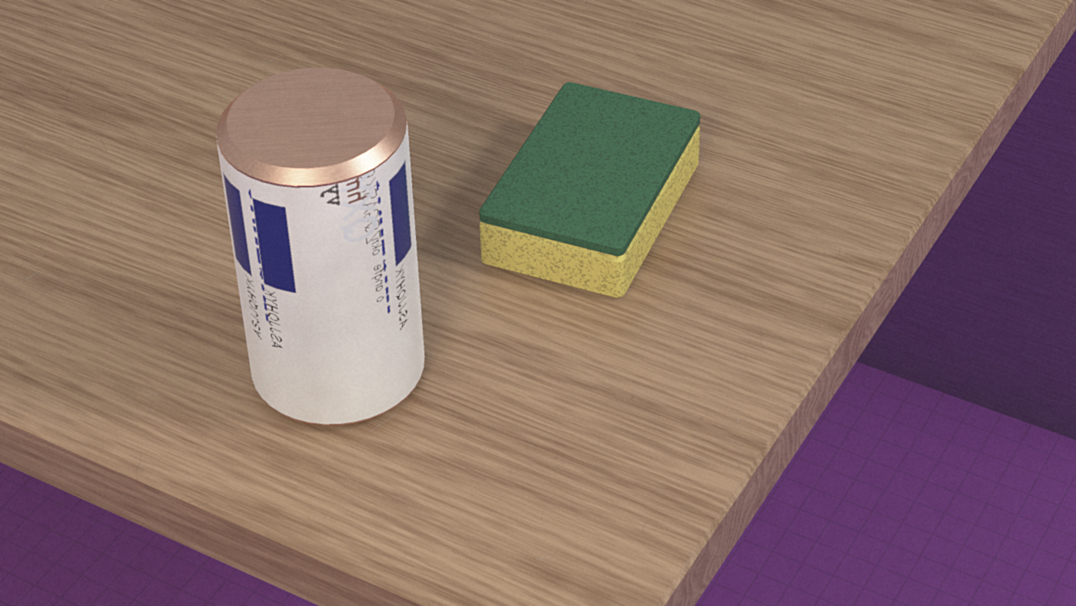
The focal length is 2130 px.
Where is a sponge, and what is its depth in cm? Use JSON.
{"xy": [590, 189], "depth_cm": 85.3}
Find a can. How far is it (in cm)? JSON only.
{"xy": [323, 243], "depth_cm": 73.2}
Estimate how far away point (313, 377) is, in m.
0.775
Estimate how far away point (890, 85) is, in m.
0.949
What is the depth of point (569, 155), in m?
0.870
